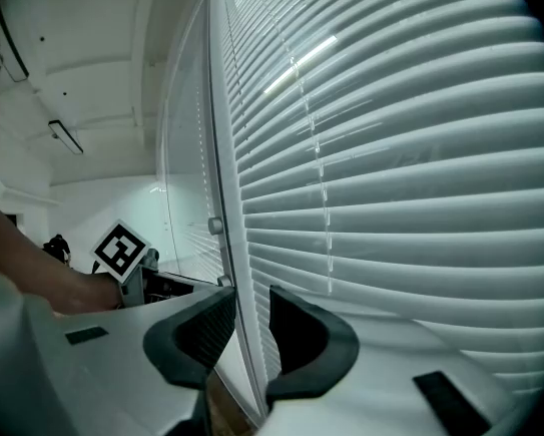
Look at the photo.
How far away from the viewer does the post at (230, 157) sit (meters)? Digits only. 0.251
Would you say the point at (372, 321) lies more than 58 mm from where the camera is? yes
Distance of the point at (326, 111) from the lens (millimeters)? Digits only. 125
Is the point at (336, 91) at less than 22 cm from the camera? yes
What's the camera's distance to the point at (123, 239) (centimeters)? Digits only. 14.7
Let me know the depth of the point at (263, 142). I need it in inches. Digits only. 7.7
